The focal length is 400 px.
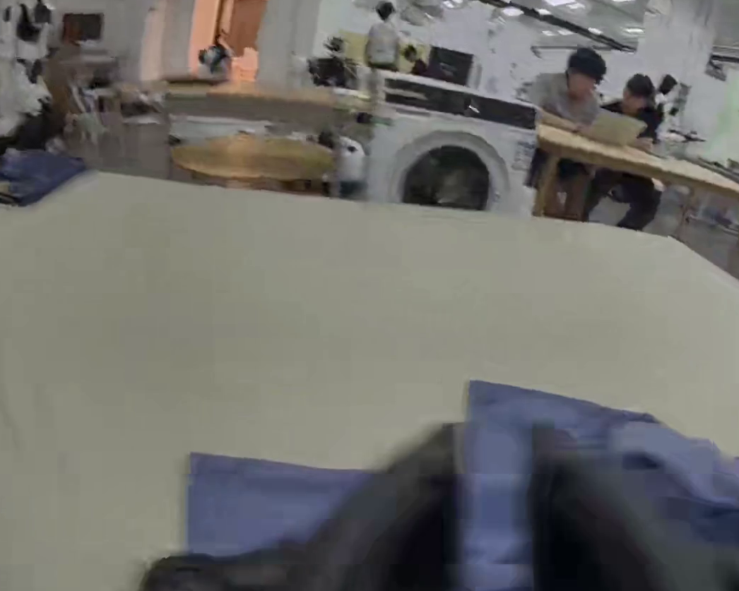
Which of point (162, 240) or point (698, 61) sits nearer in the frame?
point (162, 240)

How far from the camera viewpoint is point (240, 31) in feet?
16.597

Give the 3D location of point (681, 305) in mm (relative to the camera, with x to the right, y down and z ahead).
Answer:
(589, 35, 609)

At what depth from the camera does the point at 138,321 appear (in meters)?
0.441

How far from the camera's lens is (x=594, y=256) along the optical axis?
774mm

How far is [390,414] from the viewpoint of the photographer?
14.81 inches

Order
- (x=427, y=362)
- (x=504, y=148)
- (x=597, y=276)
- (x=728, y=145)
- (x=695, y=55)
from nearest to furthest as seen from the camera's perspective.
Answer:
(x=427, y=362) < (x=597, y=276) < (x=504, y=148) < (x=728, y=145) < (x=695, y=55)

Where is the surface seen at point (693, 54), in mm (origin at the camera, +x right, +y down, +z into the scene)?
(4897, -3852, 4049)

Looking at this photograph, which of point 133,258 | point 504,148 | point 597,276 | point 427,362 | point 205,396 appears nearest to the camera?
point 205,396

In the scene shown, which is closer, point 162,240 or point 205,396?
point 205,396

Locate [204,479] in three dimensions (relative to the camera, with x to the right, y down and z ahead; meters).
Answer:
(-0.138, 0.144, 0.291)

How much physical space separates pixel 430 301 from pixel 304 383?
23.2 cm

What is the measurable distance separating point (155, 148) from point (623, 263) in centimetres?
371.5

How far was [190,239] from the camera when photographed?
0.633 meters

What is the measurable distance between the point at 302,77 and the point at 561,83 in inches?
63.78

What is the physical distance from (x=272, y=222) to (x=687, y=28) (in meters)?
7.120

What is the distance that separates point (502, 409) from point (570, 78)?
2087 mm

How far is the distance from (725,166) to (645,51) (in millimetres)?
2899

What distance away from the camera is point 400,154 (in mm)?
1264

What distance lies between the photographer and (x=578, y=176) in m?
1.910

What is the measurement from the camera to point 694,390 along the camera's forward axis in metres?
0.400

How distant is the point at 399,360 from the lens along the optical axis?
0.447 meters

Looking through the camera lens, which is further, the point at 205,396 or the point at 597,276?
the point at 597,276
